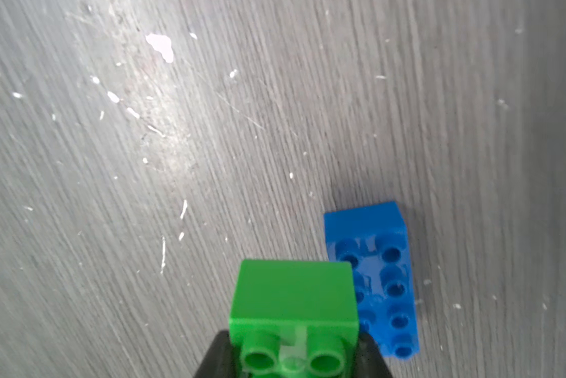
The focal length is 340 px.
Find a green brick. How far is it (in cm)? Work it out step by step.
Position in the image: (294, 304)
Endpoints: (230, 334), (357, 336)
Apparent span = sqrt((357 - 230)**2 + (336 - 334)**2) = 127 px
Real span ~ 3.2 cm
Distance from the camera = focal length * real span / apparent span = 340 * 3.2 / 127 = 8.6 cm
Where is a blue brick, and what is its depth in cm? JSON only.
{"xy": [365, 232], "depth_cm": 13.5}
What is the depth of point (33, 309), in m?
0.18
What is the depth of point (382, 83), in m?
0.13
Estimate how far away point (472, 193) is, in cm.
14.5
